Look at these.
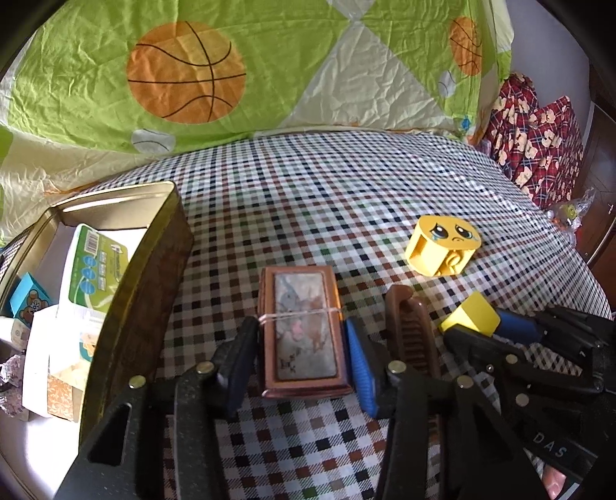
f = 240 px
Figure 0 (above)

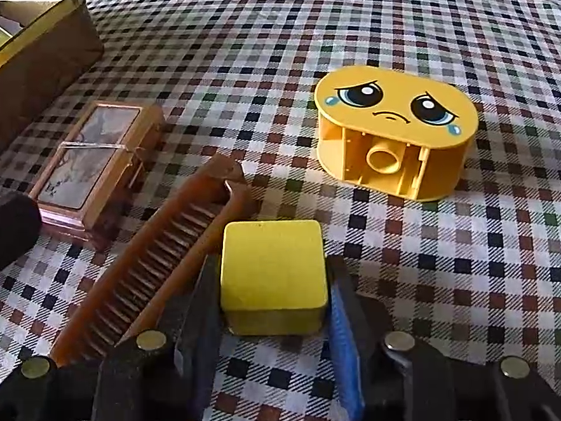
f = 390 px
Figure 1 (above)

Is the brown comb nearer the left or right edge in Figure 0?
right
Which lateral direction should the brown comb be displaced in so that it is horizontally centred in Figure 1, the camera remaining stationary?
right
